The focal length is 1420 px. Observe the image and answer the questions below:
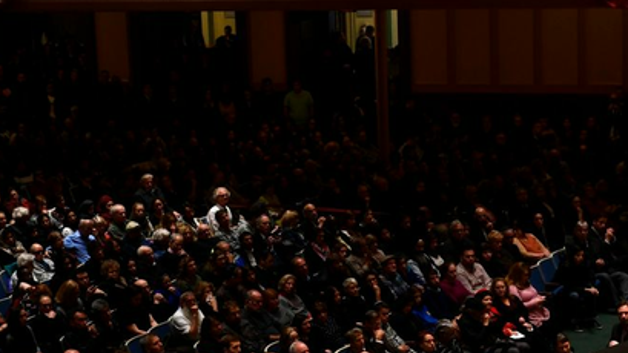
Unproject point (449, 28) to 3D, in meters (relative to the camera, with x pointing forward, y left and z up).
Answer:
(21.78, -2.07, 2.27)

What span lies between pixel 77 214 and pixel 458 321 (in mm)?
5200

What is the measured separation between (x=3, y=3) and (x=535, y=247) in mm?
8030

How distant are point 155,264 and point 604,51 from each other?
947cm

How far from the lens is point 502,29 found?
21.5 m

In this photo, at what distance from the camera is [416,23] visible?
72.2 feet

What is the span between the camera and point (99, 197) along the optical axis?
17057 millimetres

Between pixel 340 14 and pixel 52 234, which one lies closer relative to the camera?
pixel 52 234

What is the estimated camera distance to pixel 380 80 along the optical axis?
17.9m

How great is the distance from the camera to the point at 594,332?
14253mm

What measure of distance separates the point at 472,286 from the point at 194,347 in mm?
3081

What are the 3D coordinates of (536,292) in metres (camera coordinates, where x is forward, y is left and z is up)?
(13.78, -2.17, -1.13)

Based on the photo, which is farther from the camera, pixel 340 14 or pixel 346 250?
pixel 340 14

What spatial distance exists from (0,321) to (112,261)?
1120 mm

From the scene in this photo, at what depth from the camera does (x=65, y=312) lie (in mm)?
12289

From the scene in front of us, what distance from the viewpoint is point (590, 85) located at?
2097 cm

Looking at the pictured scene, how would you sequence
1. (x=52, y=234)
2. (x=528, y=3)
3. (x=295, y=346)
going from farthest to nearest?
(x=528, y=3)
(x=52, y=234)
(x=295, y=346)

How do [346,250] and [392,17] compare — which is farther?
[392,17]

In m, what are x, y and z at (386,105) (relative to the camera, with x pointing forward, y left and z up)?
(17.88, -0.91, 0.90)

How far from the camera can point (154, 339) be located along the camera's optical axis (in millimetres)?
11312

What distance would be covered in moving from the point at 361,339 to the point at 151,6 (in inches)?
316

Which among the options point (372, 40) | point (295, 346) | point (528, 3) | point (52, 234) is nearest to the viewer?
point (295, 346)

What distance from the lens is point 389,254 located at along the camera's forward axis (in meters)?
15.6
